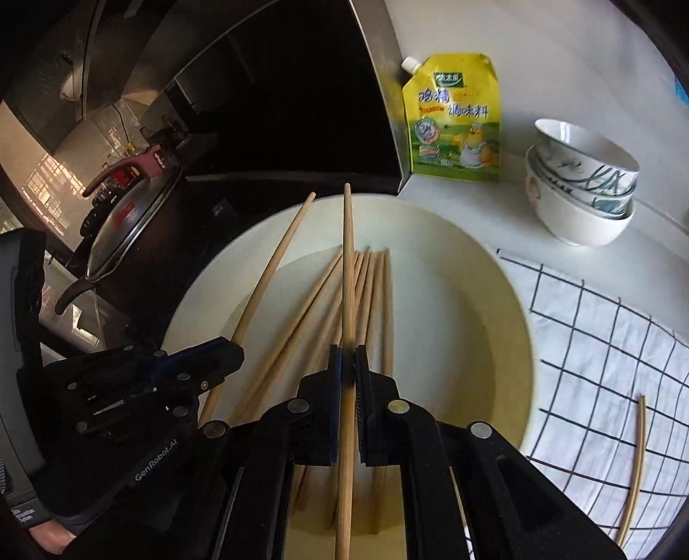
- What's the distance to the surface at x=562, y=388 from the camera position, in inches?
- about 6.0 in
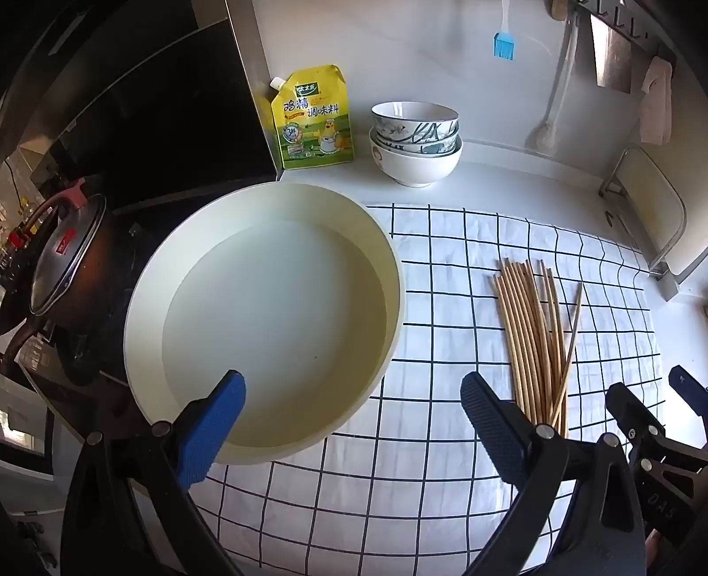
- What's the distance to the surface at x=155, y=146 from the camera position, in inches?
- about 13.2 in
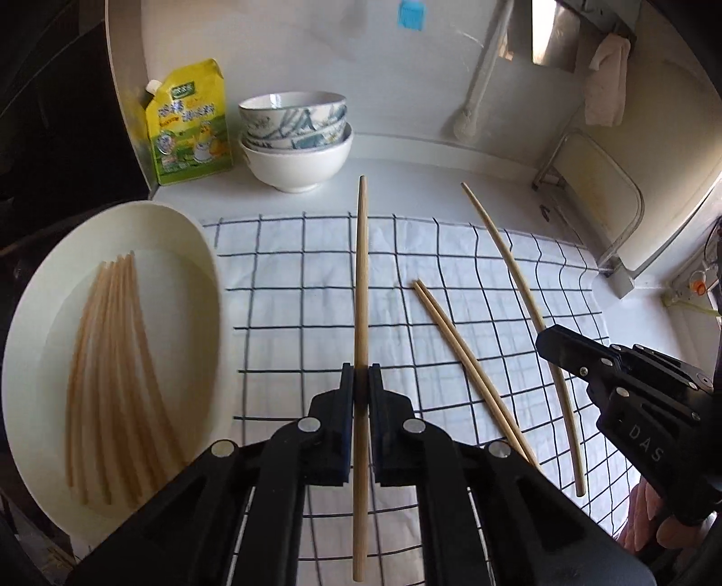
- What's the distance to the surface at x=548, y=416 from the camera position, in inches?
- about 8.4 in
